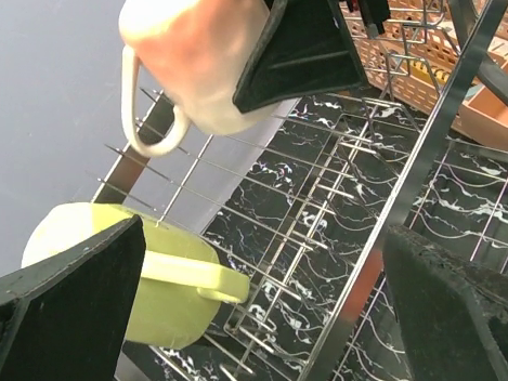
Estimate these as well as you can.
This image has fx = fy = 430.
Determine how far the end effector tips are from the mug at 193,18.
Roughly 5.2 inches
